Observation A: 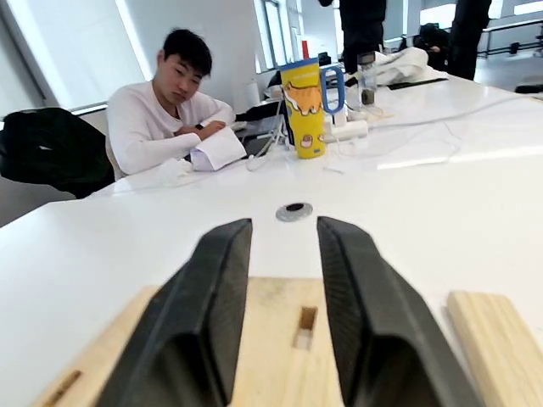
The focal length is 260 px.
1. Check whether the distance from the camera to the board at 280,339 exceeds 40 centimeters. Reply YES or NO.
NO
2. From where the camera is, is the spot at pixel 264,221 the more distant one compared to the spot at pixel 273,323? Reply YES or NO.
YES
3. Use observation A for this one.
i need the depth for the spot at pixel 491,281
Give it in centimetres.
21.6 centimeters
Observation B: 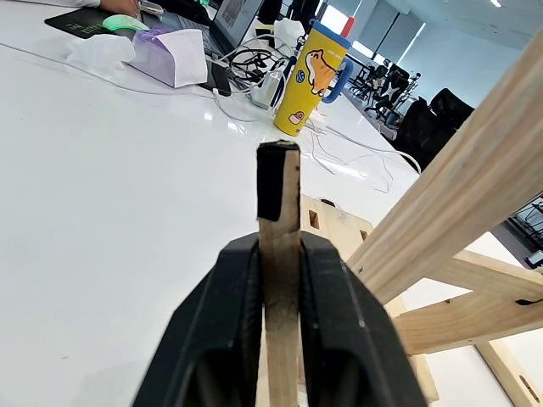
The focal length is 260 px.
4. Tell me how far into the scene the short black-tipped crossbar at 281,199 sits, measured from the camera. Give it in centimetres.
7.2 centimeters
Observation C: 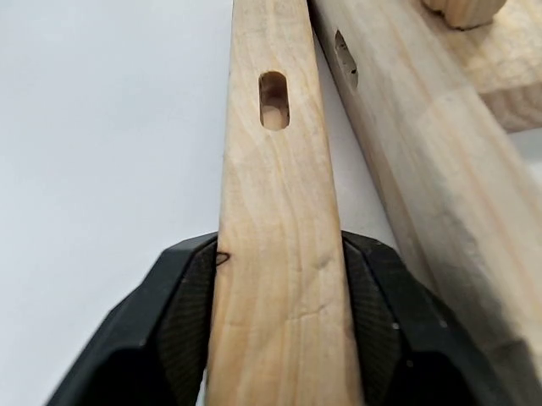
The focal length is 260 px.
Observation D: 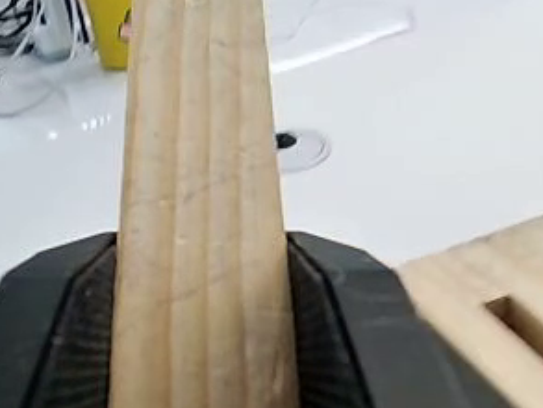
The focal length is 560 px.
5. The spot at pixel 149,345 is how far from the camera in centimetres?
8.1 centimeters
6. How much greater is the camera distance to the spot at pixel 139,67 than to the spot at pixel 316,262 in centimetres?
3.3 centimeters
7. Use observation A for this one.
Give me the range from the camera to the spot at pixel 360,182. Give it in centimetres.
44.0 centimeters
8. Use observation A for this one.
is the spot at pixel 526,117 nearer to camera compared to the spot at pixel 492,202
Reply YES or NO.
NO
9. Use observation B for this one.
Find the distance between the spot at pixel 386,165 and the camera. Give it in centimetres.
79.4 centimeters
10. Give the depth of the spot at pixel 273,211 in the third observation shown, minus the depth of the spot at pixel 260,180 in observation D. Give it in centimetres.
-2.1 centimeters
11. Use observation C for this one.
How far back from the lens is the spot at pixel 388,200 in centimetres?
10.2 centimeters
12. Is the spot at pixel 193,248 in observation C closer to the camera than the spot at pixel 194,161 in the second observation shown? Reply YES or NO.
YES
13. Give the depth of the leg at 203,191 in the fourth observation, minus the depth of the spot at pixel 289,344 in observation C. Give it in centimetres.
3.3 centimeters
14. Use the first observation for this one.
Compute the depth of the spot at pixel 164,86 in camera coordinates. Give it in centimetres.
101.7 centimeters
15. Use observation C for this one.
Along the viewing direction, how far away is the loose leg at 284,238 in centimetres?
7.7 centimeters
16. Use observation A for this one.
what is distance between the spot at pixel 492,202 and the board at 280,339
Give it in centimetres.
30.6 centimeters
